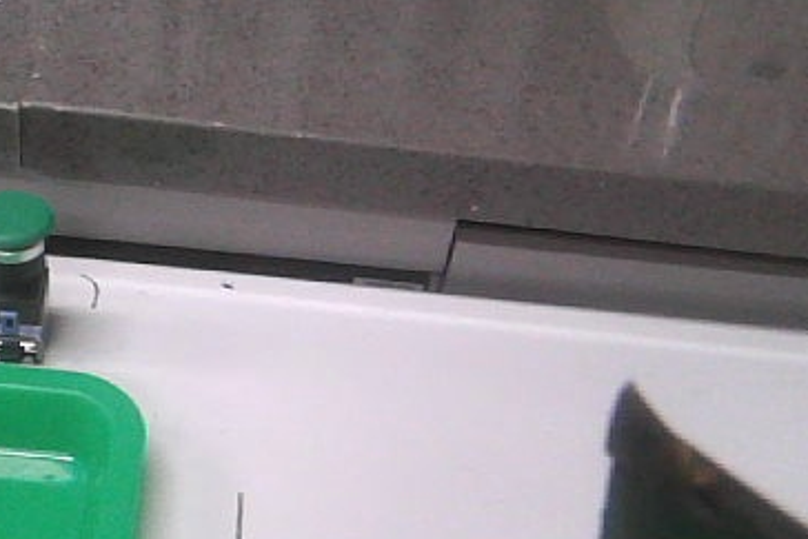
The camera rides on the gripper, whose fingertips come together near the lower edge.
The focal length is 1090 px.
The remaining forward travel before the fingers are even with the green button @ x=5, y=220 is 35.3 cm.
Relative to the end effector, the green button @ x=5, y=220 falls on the left.
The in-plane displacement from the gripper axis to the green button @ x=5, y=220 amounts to 11.3 cm left and 9.9 cm down.
